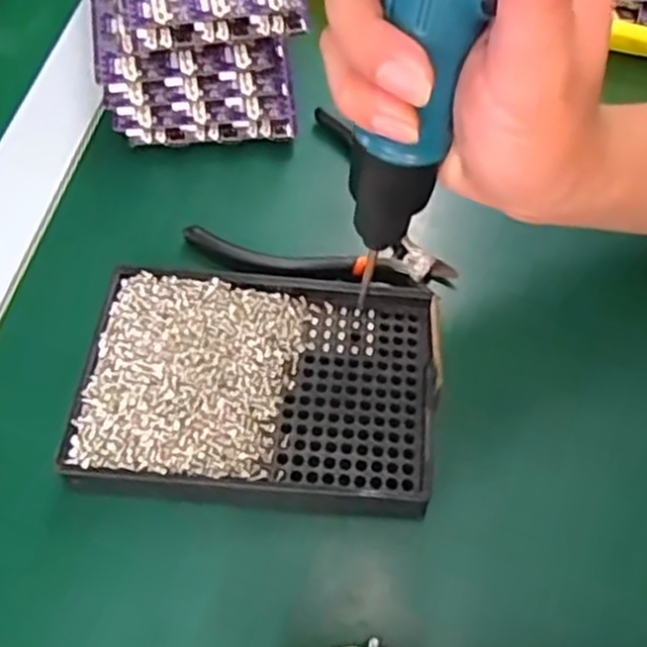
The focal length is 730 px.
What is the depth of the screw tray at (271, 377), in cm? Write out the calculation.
Edges: (82, 374), (436, 403)
Physical size ~ 14.4 cm
Apparent size = sqrt((436 - 82)**2 + (403 - 374)**2) = 355 px
Depth = focal length * physical size / apparent size = 730 * 14.4 / 355 = 29.6 cm
